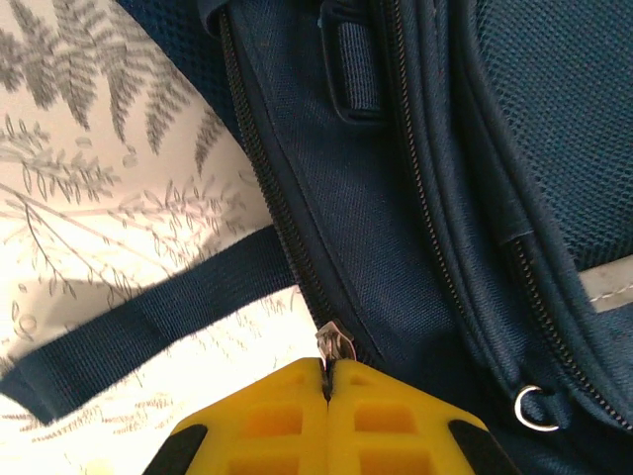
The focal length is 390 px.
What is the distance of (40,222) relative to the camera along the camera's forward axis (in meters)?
0.143

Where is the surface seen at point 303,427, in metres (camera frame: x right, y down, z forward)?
(-0.003, 0.031, 0.063)

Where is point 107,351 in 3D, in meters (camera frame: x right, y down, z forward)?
(-0.081, 0.043, 0.146)

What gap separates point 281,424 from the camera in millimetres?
71

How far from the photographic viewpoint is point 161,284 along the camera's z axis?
0.504 ft

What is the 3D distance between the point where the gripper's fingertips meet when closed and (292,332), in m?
0.080

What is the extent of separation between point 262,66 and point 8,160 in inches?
4.07

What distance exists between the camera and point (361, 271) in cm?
10.8

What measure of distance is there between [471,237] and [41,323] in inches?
6.21

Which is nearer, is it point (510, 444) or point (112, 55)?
point (510, 444)

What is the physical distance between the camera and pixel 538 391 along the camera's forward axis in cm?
10.5

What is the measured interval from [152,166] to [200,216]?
0.086ft

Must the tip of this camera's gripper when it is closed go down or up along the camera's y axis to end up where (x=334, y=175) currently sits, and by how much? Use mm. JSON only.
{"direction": "up", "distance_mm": 52}

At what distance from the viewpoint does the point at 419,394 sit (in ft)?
0.235

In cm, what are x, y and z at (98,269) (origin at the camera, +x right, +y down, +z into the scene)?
(-8.7, 1.2, 14.9)

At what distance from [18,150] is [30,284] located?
0.050 meters

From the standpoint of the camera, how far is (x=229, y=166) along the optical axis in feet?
0.515

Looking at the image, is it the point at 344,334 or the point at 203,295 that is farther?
the point at 203,295

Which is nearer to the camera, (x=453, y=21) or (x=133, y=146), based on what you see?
(x=453, y=21)

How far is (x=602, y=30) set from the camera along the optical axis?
0.360ft

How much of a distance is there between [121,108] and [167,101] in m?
0.017

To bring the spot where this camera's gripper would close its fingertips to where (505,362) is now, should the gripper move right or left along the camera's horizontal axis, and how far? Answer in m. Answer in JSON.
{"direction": "right", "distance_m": 0.050}

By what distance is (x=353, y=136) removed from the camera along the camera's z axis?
0.110 meters

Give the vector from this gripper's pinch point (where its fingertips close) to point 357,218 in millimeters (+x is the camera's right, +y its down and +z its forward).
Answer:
(9, -40, 16)

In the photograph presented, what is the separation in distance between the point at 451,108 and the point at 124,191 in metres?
0.122
